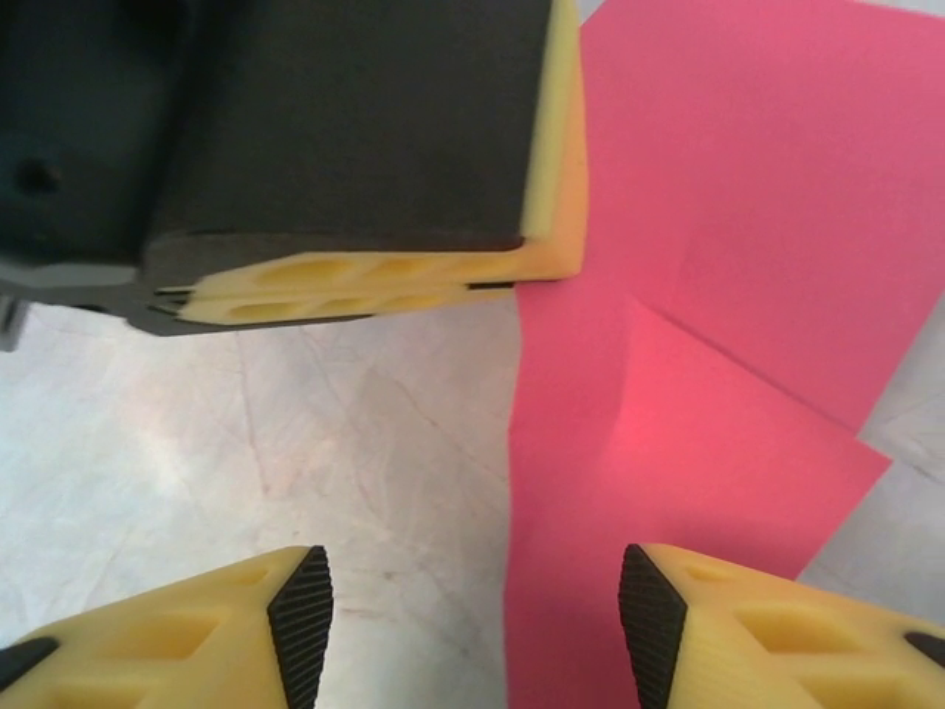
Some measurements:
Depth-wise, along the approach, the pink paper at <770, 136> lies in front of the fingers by 8.6 cm.
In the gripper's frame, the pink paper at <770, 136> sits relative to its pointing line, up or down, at 5.8 cm up.
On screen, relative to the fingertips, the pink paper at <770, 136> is higher.
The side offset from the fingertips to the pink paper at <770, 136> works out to 7.4 cm right.
